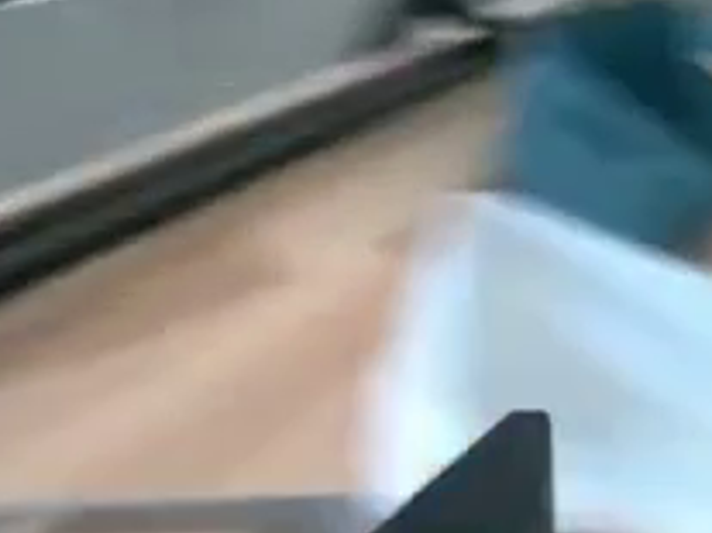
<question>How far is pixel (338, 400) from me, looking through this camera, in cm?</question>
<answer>It's about 42.9 cm away.</answer>
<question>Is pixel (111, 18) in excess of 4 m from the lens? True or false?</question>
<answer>False</answer>
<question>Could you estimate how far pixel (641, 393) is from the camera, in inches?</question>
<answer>Approximately 18.1 in.</answer>
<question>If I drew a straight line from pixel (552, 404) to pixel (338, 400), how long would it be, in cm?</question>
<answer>It comes to 9.1 cm.</answer>
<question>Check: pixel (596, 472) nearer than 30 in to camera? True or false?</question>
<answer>True</answer>
